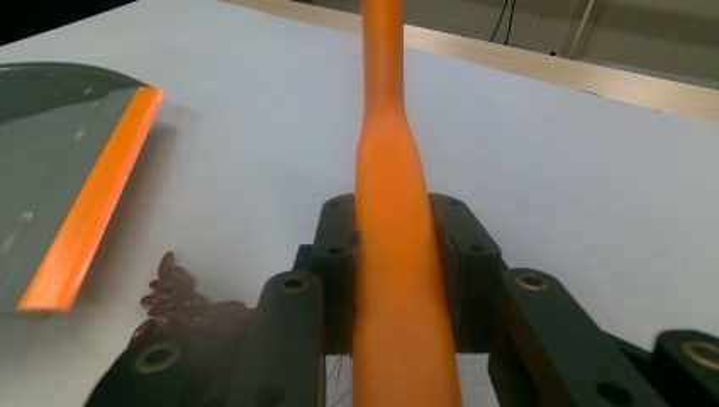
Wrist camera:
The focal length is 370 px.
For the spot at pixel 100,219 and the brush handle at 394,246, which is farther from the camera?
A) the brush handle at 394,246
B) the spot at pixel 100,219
B) the spot at pixel 100,219
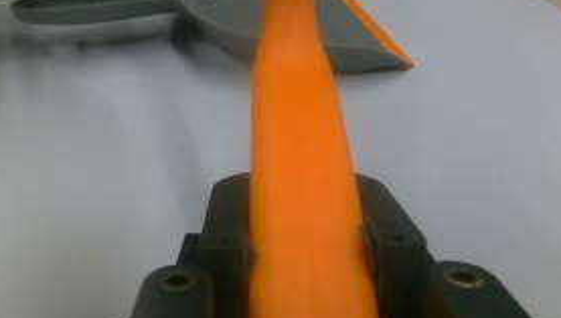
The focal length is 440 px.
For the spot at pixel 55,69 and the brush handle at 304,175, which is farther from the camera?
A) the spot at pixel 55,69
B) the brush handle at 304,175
A) the spot at pixel 55,69
